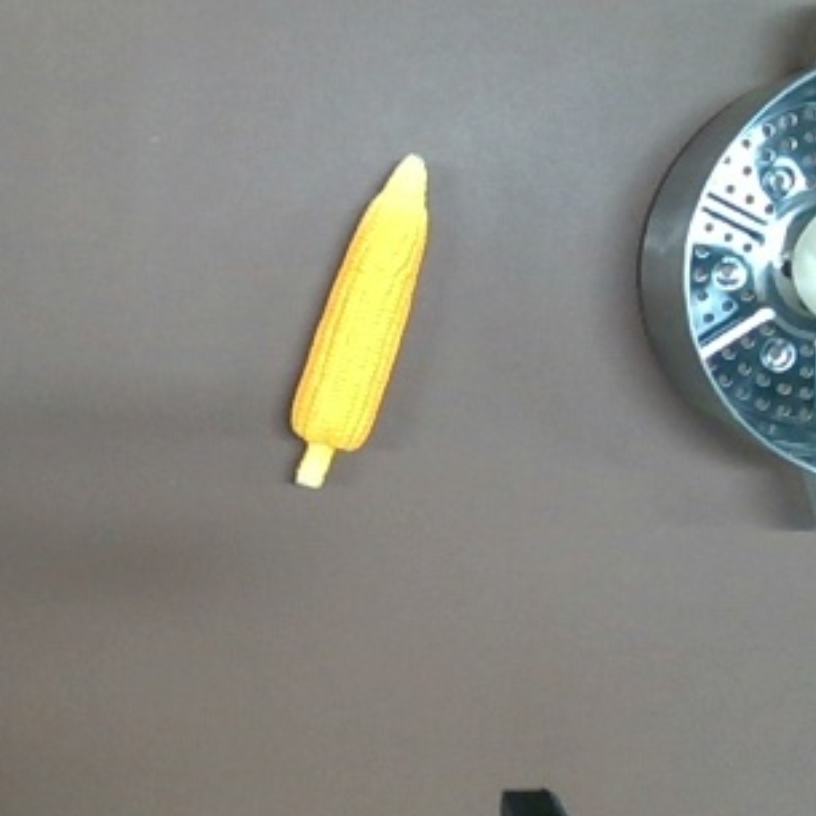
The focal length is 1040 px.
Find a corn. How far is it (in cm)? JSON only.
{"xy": [358, 334], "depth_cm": 61.3}
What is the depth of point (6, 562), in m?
0.686
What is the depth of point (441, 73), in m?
0.624
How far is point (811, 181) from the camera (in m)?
0.624
